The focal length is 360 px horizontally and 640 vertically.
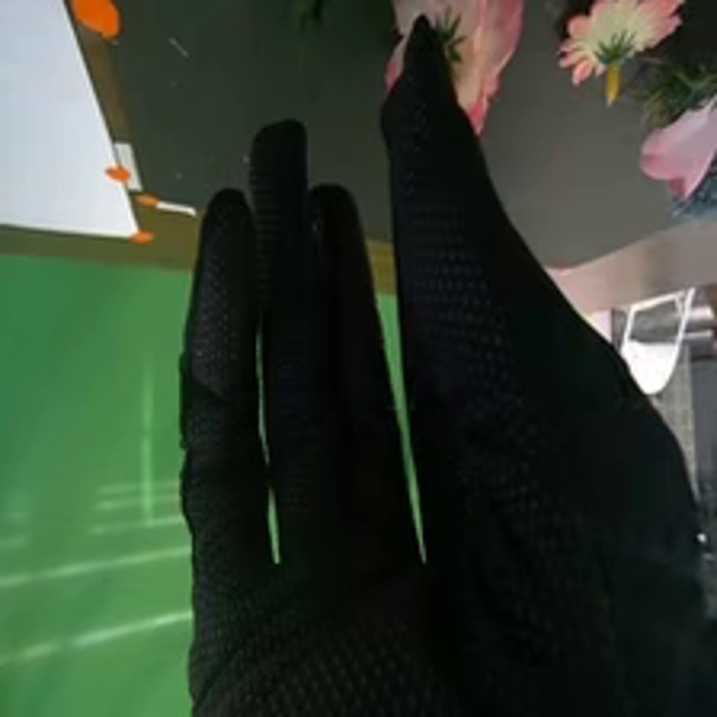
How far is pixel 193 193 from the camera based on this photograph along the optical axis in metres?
0.25

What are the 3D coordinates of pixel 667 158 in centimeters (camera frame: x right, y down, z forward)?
(14.9, -5.4, 17.5)

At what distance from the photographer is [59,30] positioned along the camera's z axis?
0.463ft

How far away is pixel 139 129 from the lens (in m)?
0.19

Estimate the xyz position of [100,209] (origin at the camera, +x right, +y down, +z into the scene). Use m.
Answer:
(-0.185, -0.058, 0.254)

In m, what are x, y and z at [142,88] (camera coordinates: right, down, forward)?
(-0.103, -0.071, 0.168)

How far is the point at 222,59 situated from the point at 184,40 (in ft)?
0.05

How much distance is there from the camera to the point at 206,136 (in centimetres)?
20.0

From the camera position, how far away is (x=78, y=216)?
0.26 metres

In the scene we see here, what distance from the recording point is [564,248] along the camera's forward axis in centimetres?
35.9

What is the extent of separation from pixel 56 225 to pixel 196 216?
0.343 ft

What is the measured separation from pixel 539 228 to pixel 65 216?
0.38 metres

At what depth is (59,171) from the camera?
21.3 centimetres

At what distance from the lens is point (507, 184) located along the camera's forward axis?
0.26 m

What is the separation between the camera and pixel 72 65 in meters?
0.15
